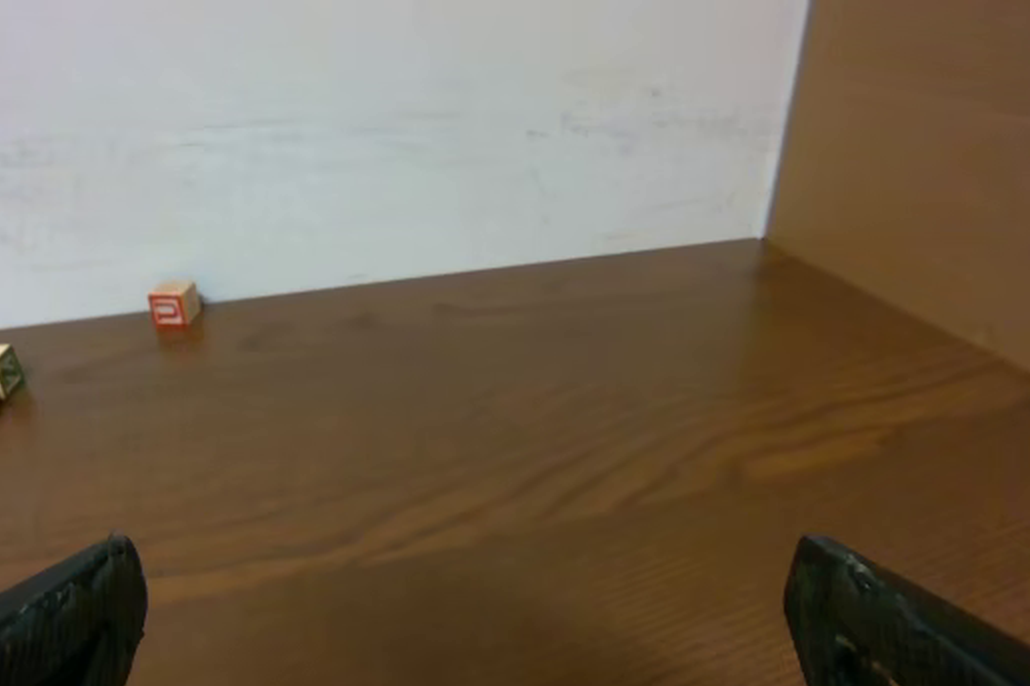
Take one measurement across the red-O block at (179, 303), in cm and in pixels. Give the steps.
Actual span ≈ 3.9 cm
Edge pixels: (150, 308), (199, 300)
Span in the image = √((199 − 150)² + (308 − 300)²) = 50 px
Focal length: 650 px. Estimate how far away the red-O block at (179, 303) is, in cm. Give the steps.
Distance = focal length × actual span ÷ span in the image = 650 × 3.9 ÷ 50 = 50.7 cm
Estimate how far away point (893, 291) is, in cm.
56.9
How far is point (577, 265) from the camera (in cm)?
65.5
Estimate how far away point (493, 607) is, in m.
0.30
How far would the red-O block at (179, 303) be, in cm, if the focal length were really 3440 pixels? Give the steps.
Distance = focal length × actual span ÷ span in the image = 3440 × 3.9 ÷ 50 = 268.3 cm
